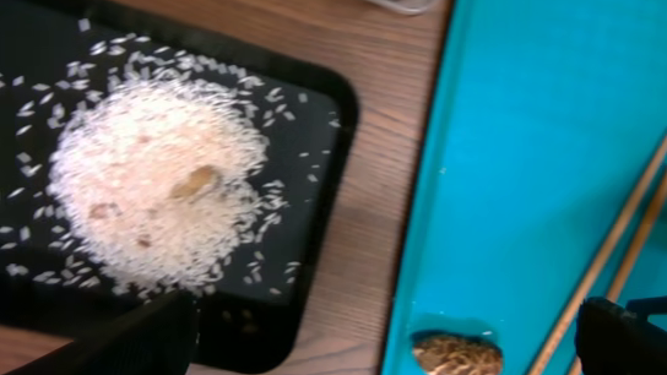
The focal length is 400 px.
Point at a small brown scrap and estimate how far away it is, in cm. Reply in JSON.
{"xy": [459, 359], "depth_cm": 26.2}
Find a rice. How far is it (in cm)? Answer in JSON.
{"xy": [164, 131], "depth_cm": 24.9}
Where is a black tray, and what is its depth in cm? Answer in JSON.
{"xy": [45, 12], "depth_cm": 24.1}
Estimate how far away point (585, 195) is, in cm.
29.7
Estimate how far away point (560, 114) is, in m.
0.291
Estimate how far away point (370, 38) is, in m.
0.273
